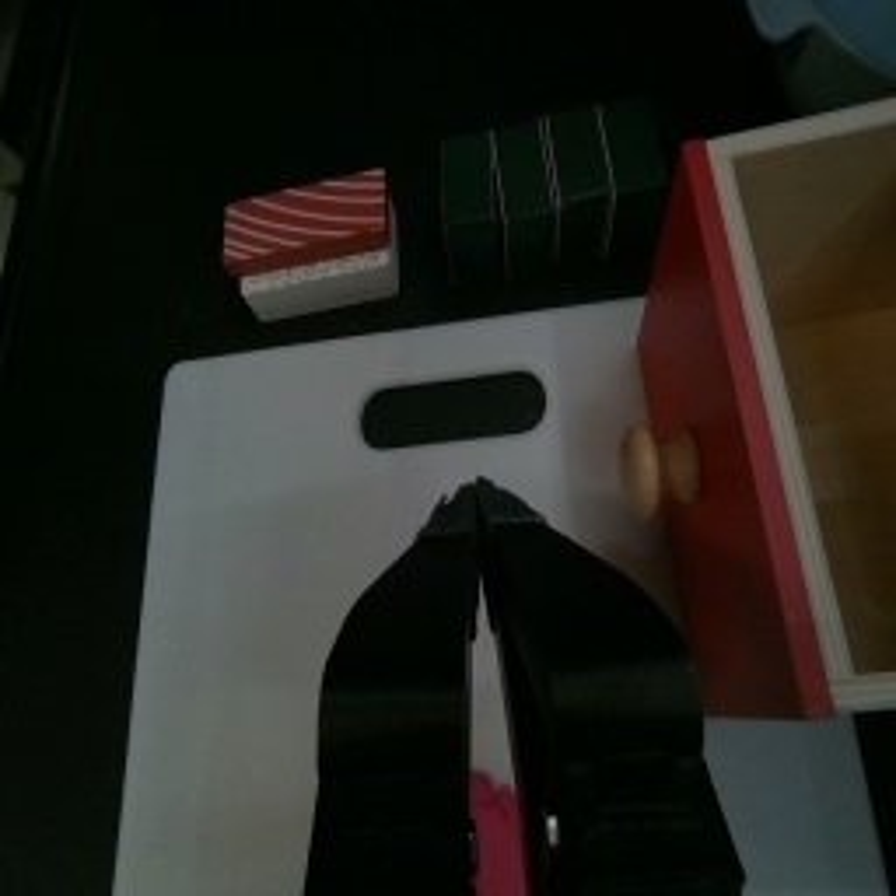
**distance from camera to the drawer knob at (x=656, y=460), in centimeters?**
Somewhere near 18.3 centimeters.

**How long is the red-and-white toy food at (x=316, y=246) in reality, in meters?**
0.082 meters.

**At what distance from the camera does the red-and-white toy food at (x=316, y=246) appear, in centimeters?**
The red-and-white toy food at (x=316, y=246) sits about 25.8 centimeters away.

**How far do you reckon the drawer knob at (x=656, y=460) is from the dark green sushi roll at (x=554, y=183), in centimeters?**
Looks like 11.2 centimeters.

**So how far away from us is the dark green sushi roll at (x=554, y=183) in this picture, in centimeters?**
Its depth is about 24.3 centimeters.

